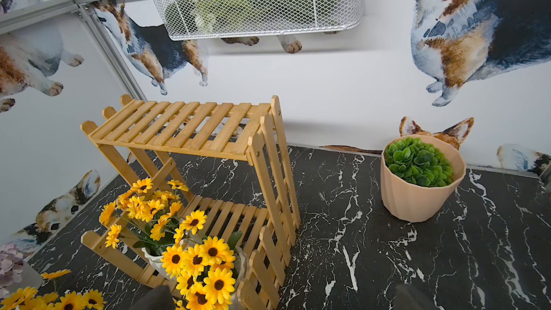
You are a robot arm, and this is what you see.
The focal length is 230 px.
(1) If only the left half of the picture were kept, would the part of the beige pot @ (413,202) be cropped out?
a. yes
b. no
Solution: a.
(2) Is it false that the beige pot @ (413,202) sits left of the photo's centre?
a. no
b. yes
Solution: b.
